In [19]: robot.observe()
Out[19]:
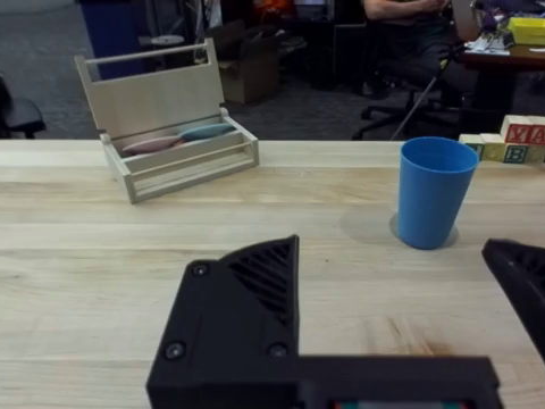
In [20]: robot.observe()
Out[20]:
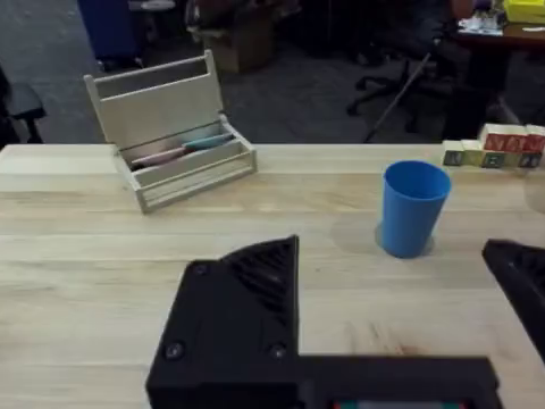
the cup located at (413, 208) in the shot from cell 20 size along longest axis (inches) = 4.6
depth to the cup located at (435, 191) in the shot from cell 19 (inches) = 15.6
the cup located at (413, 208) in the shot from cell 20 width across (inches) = 2.6
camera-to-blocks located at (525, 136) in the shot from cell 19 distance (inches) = 23.1
